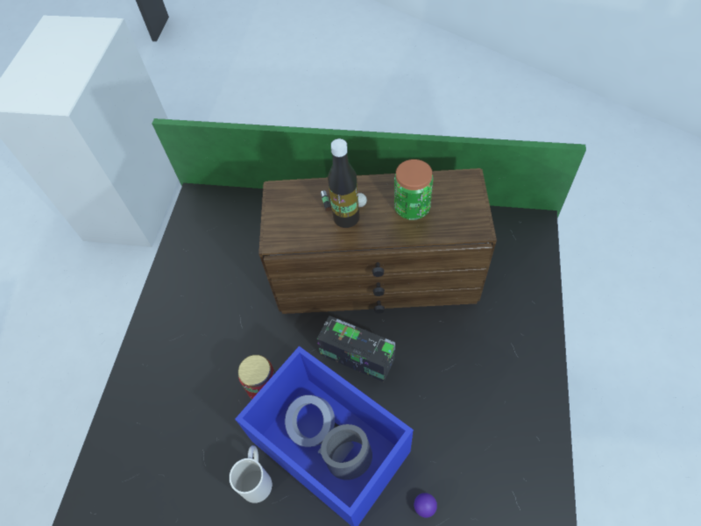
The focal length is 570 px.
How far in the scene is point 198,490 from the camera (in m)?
1.247

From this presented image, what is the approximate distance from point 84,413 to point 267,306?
1.329m

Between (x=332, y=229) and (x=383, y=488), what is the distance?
573 millimetres

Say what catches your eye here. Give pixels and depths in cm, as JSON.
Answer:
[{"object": "mug", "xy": [250, 478], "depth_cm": 125.0}, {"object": "bottle", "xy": [343, 187], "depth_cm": 114.7}, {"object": "jar", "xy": [255, 373], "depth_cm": 125.9}, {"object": "ball", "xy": [425, 505], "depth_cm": 116.0}]

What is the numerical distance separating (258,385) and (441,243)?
0.509 meters

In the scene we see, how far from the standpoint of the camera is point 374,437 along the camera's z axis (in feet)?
4.211

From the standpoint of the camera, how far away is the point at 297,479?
48.35 inches

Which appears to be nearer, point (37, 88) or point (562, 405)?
point (562, 405)

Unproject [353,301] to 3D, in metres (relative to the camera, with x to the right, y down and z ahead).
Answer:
(0.008, 0.095, 1.413)

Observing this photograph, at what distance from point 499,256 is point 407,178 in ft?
1.553

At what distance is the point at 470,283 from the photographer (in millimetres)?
1356

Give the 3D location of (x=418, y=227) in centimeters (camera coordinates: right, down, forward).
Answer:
(15.0, -7.9, 125.5)

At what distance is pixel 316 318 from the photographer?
4.775 ft

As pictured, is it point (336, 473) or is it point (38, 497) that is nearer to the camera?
point (336, 473)

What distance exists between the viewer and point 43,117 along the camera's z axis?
2077mm

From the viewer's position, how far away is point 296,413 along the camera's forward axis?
1282mm

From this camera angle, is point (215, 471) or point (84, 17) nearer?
point (215, 471)

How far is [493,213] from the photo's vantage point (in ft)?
5.251
